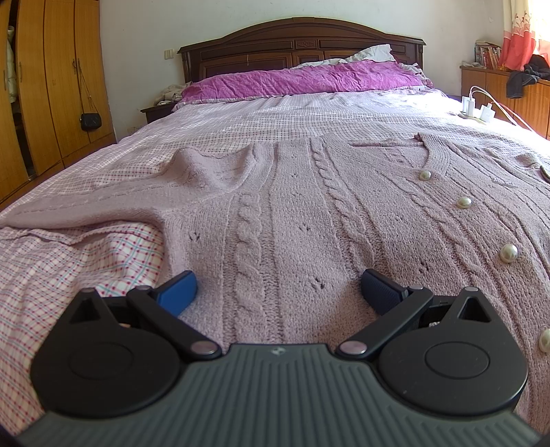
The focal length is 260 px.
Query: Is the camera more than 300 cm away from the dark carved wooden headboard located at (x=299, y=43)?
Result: No
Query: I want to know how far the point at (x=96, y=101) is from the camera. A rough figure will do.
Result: Estimated at 180 cm.
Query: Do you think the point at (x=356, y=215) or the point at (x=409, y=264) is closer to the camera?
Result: I'd say the point at (x=409, y=264).
